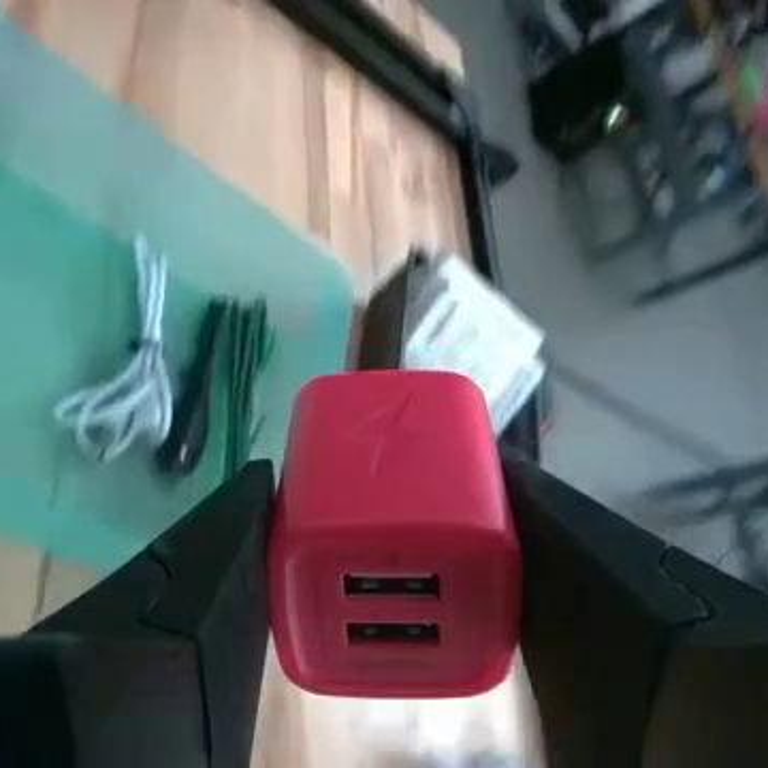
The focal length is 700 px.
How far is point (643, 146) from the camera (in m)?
3.458
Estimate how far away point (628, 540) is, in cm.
7.8
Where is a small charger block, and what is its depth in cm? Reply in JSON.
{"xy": [393, 547], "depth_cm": 8.3}
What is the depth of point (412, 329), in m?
0.453
